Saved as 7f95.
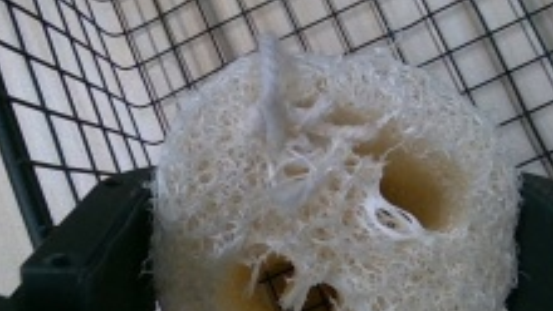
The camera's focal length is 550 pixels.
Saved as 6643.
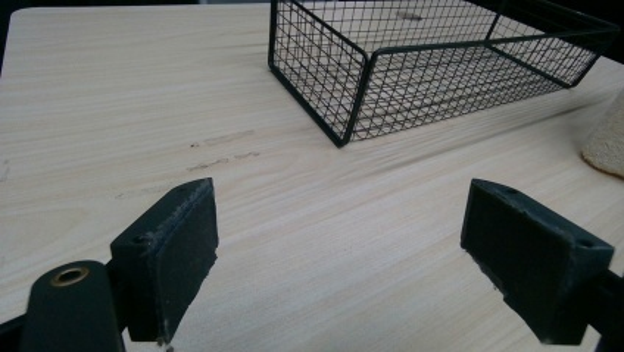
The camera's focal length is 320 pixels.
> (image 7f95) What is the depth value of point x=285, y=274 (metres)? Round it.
The camera is 0.08 metres from point x=285, y=274.
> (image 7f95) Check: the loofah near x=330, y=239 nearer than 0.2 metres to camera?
Yes
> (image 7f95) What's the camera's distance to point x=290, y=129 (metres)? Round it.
0.07 metres or so.
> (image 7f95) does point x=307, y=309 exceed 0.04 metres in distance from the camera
Yes
